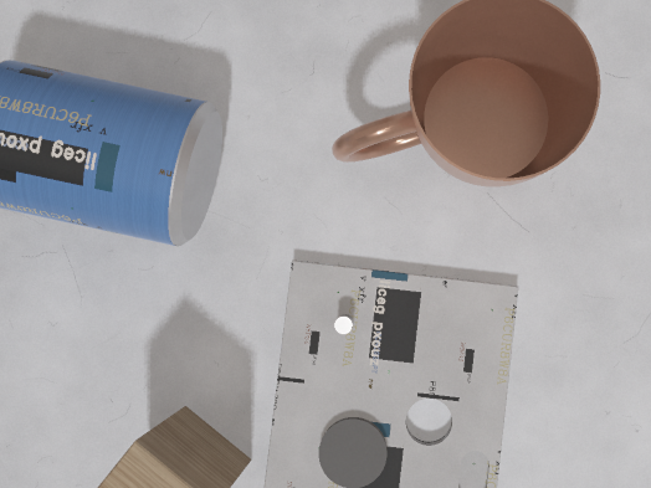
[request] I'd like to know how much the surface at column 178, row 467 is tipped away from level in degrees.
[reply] 89
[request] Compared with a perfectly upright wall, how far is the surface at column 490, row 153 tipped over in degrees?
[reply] 90
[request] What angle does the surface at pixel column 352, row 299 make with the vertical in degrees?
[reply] 90
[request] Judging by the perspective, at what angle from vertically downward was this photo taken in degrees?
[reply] 5
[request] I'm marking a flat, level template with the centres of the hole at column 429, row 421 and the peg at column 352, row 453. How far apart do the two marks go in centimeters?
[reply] 4
